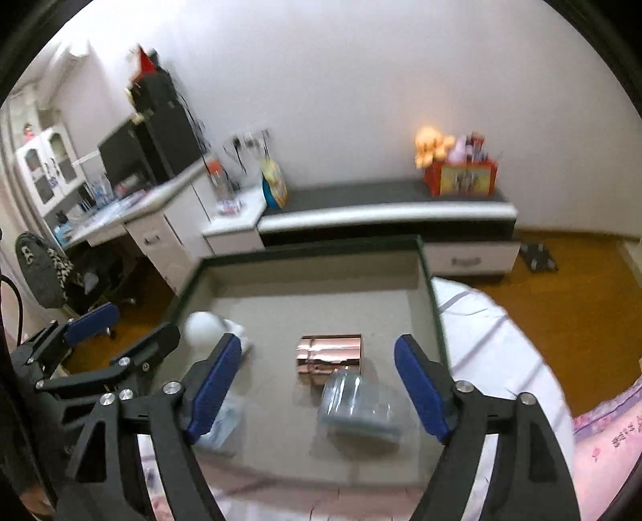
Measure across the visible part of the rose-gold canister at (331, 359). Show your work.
True size ≈ 4.9 cm
Edges: (296, 360), (360, 359)
Apparent size = √((360 - 296)² + (360 - 359)²) = 64 px
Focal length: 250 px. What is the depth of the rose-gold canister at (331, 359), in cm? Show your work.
Depth = focal length × true size / apparent size = 250 × 4.9 / 64 = 19.1 cm
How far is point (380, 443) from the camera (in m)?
0.155
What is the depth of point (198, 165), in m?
1.045
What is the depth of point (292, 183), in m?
1.238
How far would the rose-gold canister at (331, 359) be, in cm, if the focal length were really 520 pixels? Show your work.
Depth = focal length × true size / apparent size = 520 × 4.9 / 64 = 39.8 cm
